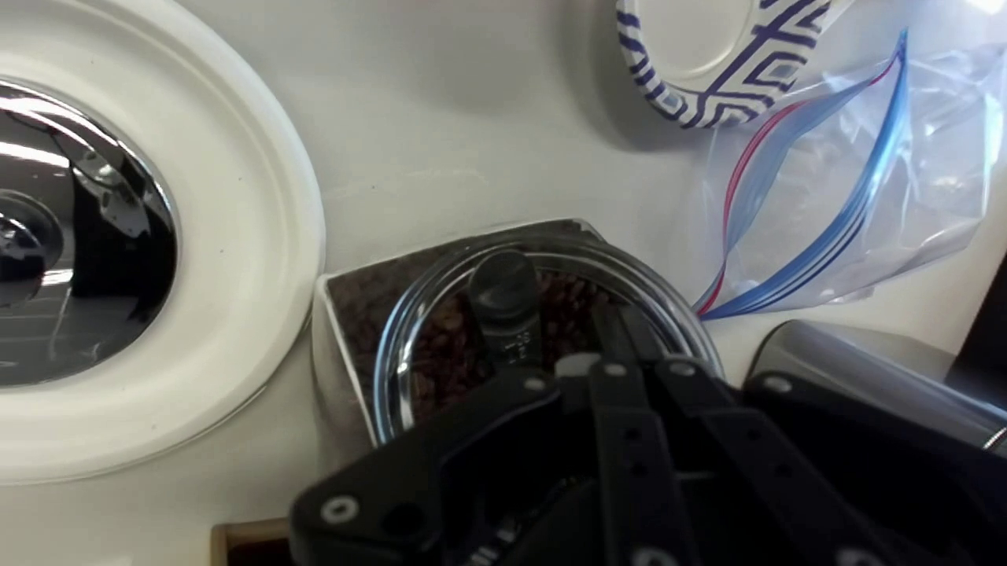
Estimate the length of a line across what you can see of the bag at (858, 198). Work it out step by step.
Real size ≈ 13.1 cm
Opposite edges: (805, 87), (896, 275)
Size in the image = √((896 − 805)² + (275 − 87)²) = 209 px
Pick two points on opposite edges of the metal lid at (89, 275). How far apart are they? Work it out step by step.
Real size ≈ 11.0 cm
Opposite edges: (89, 116), (89, 367)
Size in the image = 367 − 116 = 251 px
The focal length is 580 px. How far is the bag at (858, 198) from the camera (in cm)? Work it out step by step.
Distance from the camera = focal length × real size / size in the image = 580 × 13.1 / 209 = 36.4 cm
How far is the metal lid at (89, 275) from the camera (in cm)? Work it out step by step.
Distance from the camera = focal length × real size / size in the image = 580 × 11.0 / 251 = 25.4 cm
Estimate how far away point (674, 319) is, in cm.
22.9
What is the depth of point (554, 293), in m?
0.228
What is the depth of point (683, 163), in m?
0.385
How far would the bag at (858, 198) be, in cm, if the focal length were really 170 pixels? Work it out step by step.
Distance from the camera = focal length × real size / size in the image = 170 × 13.1 / 209 = 10.7 cm
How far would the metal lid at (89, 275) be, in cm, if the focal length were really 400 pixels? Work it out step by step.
Distance from the camera = focal length × real size / size in the image = 400 × 11.0 / 251 = 17.5 cm
